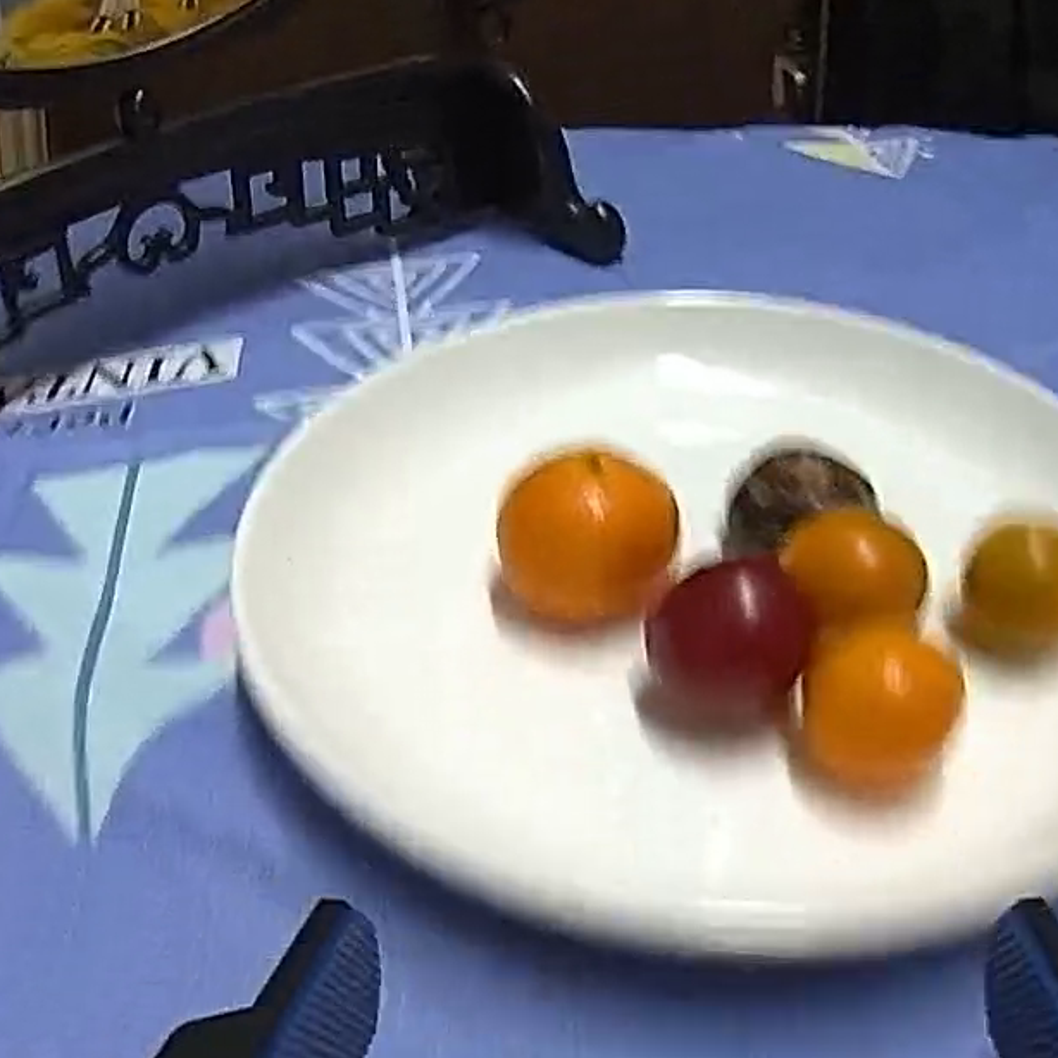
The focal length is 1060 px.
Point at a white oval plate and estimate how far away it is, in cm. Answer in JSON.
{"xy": [498, 750], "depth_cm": 24.5}
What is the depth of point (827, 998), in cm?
20.9
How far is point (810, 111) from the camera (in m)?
1.125
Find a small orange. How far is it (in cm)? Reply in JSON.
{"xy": [585, 533], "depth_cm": 25.4}
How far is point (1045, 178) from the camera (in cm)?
60.7
